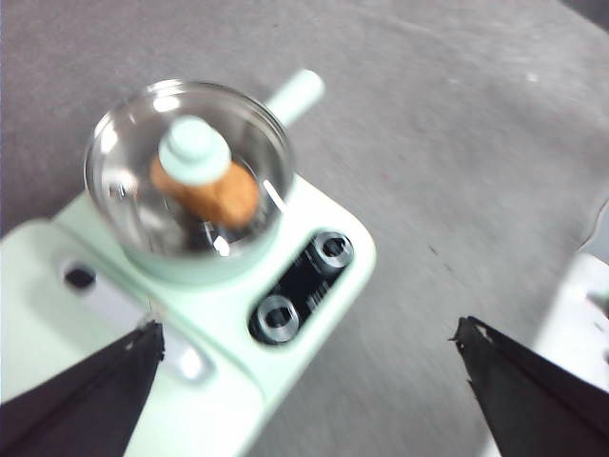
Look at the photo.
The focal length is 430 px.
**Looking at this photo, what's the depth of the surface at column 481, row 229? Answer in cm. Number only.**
52.7

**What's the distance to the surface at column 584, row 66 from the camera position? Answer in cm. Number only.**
66.0

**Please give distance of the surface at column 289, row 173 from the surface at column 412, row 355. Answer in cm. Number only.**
24.2

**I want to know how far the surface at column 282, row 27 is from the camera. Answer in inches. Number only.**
23.3

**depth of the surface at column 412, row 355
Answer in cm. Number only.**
45.7

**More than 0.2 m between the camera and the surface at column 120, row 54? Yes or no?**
yes

